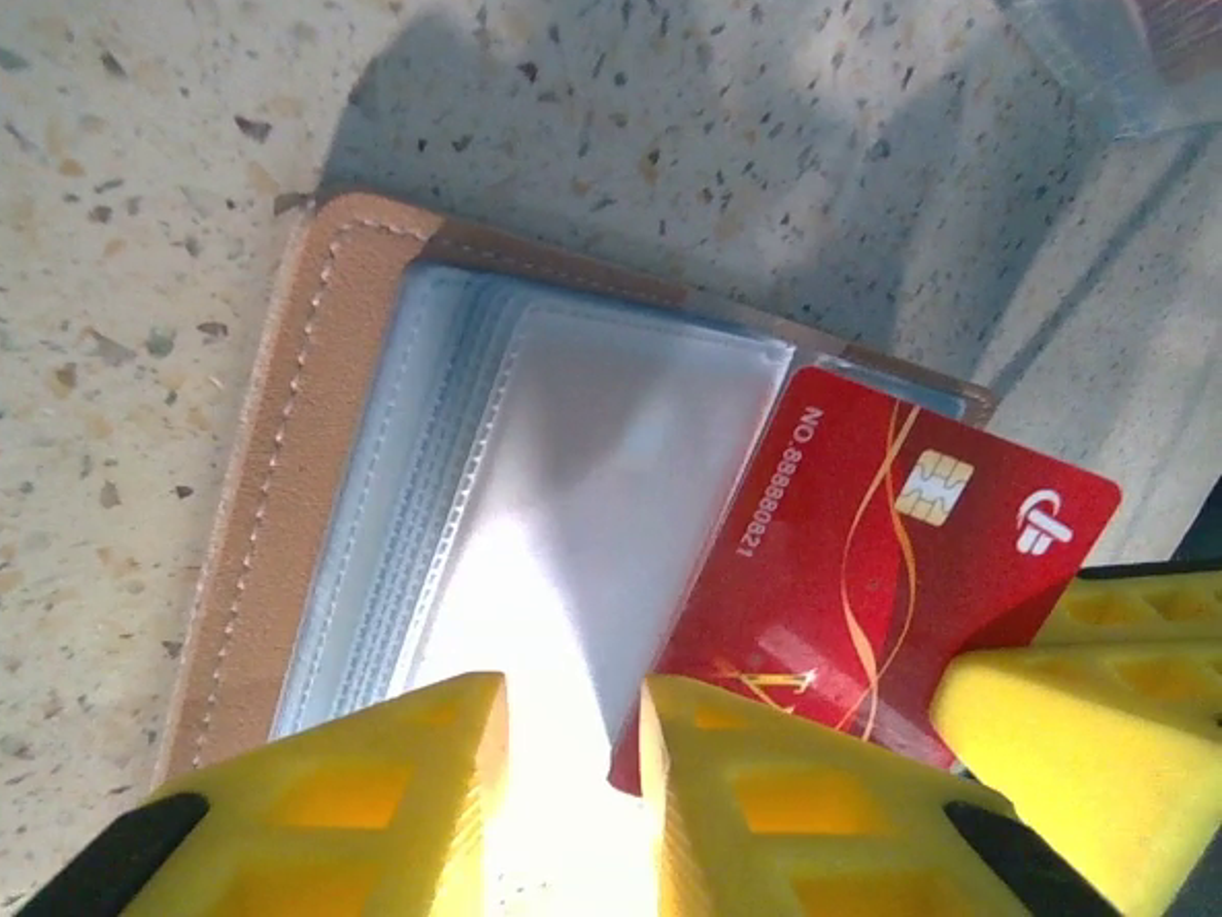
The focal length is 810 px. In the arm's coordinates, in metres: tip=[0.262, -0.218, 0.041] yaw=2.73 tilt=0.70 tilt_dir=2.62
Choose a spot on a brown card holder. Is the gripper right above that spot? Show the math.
Brown card holder: pixel (264, 547)
Going straight down, the gripper lands at: (486, 628)
Offset right in the picture ≈ -0.022 m
Offset up in the picture ≈ 0.018 m
Picture right, in the arm's axes = (cos(yaw), sin(yaw)) = (cos(2.73), sin(2.73)) = (-0.916, 0.400)
Picture up, in the arm's axes = (-sin(yaw), cos(yaw)) = (-0.400, -0.916)
Move = offset right × picture right + offset up × picture up = -0.022 × (-0.916, 0.400) + 0.018 × (-0.400, -0.916) = (0.013, -0.025) m
Target = tip + move = (0.262, -0.218) + (0.013, -0.025) = (0.275, -0.243) m
Distance to move = √(0.013² + (-0.025)²) = 0.028 m
Lined up (within 0.02 m)? 0.028 ≥ 0.02, so no
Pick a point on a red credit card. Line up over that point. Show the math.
Red credit card: pixel (872, 567)
Going straight down, the gripper lands at: (486, 628)
Offset right in the picture ≈ 0.063 m
Offset up in the picture ≈ -0.011 m (measured parallel to the ground, though from here the point appears above the landing spot)
Picture right, in the arm's axes = (cos(yaw), sin(yaw)) = (cos(2.73), sin(2.73)) = (-0.916, 0.400)
Picture up, in the arm's axes = (-sin(yaw), cos(yaw)) = (-0.400, -0.916)
Move = offset right × picture right + offset up × picture up = 0.063 × (-0.916, 0.400) + (-0.011) × (-0.400, -0.916) = (-0.053, 0.035) m
Target = tip + move = (0.262, -0.218) + (-0.053, 0.035) = (0.209, -0.183) m
Distance to move = √((-0.053)² + 0.035²) = 0.064 m
Lined up to begin with (within 0.02 m)? 0.064 ≥ 0.02, so no
